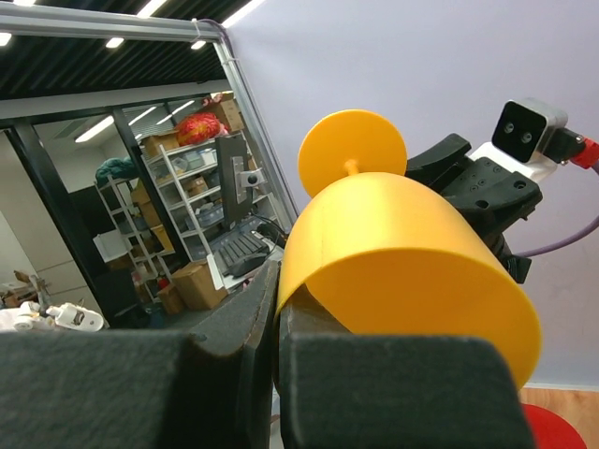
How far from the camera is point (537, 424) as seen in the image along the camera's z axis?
28.2cm

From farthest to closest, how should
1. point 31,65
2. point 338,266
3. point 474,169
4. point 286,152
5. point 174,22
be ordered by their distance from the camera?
point 31,65 > point 286,152 > point 174,22 > point 474,169 > point 338,266

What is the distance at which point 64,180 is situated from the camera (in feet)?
12.925

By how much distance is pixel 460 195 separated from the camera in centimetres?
29.1

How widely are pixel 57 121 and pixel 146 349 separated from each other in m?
4.596

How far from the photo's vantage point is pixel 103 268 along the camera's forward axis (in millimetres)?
3950

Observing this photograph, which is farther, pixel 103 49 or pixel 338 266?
pixel 103 49

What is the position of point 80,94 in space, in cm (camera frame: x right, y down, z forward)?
(-230.6, -135.3, 383.6)

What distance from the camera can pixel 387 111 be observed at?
727 mm

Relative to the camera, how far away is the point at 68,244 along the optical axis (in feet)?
12.140

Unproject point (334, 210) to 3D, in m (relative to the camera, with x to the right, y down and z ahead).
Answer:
(0.014, -0.004, 0.132)

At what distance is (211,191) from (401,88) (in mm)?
3798

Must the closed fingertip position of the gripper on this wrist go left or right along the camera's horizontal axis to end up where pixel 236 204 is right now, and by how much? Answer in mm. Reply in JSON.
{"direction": "left", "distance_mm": 138}

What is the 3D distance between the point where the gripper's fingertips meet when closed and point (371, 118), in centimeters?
12.8

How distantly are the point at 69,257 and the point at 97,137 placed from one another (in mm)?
1451

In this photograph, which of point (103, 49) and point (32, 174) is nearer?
point (103, 49)

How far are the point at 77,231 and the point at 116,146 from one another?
1.120 m

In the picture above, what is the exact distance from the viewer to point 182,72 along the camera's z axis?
4.338 meters

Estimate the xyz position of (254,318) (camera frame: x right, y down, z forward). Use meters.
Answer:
(-0.010, 0.023, 0.087)

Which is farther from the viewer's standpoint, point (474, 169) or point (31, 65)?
point (31, 65)

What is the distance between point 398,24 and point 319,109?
225 millimetres

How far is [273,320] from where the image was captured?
0.301 ft

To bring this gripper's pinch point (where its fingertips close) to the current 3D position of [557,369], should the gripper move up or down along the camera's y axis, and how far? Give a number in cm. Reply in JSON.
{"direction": "down", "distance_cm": 28.8}

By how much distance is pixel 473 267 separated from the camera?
0.100 meters

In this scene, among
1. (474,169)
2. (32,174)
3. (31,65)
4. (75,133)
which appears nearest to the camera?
(474,169)

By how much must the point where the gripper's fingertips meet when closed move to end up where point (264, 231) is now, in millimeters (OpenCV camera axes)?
(-100, 12, 1055)

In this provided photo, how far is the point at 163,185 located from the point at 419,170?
4.272 m
